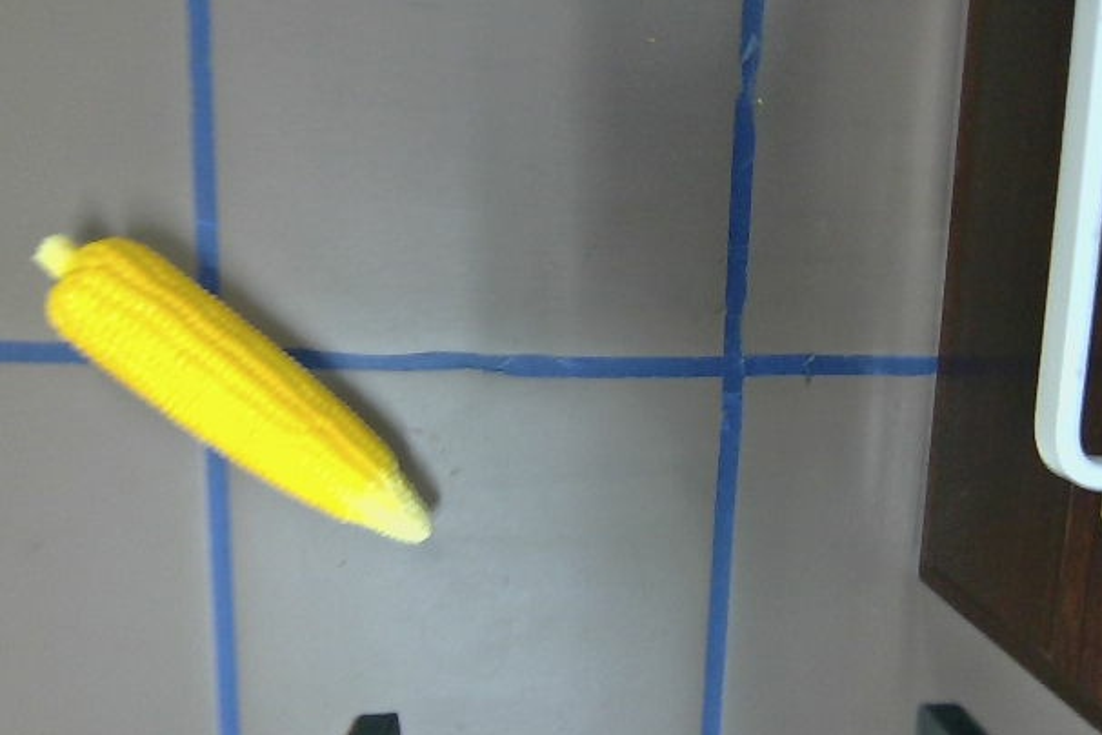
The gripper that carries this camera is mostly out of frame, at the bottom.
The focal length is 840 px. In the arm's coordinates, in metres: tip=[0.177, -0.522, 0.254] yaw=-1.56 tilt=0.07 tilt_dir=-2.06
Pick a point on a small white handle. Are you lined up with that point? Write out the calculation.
Small white handle: at (1097, 39)
Going straight down, the gripper lands at: (584, 467)
Gap right in the picture ≈ 0.140 m
Gap up in the picture ≈ 0.151 m
Picture right, in the arm's axes = (cos(yaw), sin(yaw)) = (cos(-1.56), sin(-1.56)) = (0.011, -1.000)
Picture up, in the arm's axes = (-sin(yaw), cos(yaw)) = (1.000, 0.011)
Move = gap right · picture right + gap up · picture up = 0.140 · (0.011, -1.000) + 0.151 · (1.000, 0.011) = (0.153, -0.138) m
Target = tip + move = (0.177, -0.522) + (0.153, -0.138) = (0.330, -0.660) m
Length of the move = √(0.153² + (-0.138)²) = 0.206 m
Lined up (within 0.02 m)? 0.206 ≥ 0.02, so no
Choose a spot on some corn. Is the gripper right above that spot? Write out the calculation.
Corn: at (122, 304)
Going straight down, the gripper lands at: (584, 467)
Gap right in the picture ≈ -0.189 m
Gap up in the picture ≈ 0.085 m
Picture right, in the arm's axes = (cos(yaw), sin(yaw)) = (cos(-1.56), sin(-1.56)) = (0.011, -1.000)
Picture up, in the arm's axes = (-sin(yaw), cos(yaw)) = (1.000, 0.011)
Move = gap right · picture right + gap up · picture up = -0.189 · (0.011, -1.000) + 0.085 · (1.000, 0.011) = (0.083, 0.190) m
Target = tip + move = (0.177, -0.522) + (0.083, 0.190) = (0.260, -0.332) m
Length of the move = √(0.083² + 0.190²) = 0.207 m
Lined up (within 0.02 m)? 0.207 ≥ 0.02, so no
